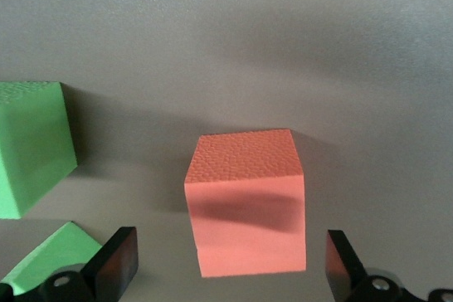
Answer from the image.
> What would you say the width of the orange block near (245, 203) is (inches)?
2.3 inches.
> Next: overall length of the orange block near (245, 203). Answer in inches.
3.3 inches.
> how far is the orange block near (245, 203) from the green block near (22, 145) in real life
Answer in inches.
4.8 inches.
